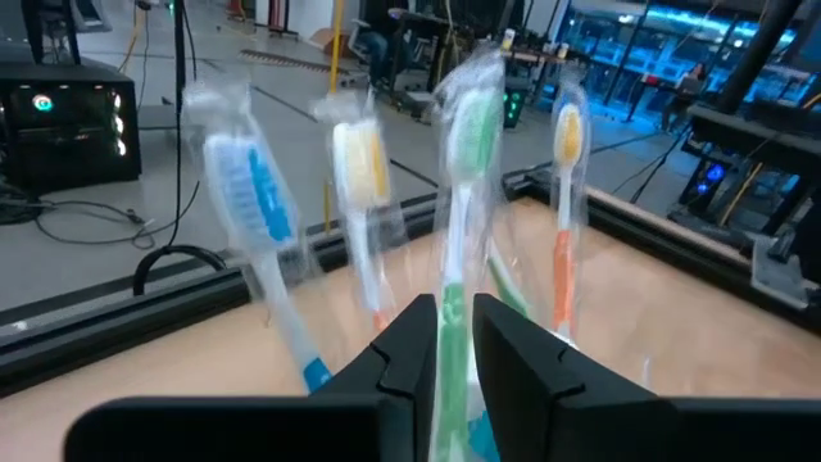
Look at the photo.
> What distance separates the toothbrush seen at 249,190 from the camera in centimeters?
About 10.2 cm.
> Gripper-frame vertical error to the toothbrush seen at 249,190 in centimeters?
A correction of 3.1 cm up.
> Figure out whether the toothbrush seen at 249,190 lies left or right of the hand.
Left, I think.
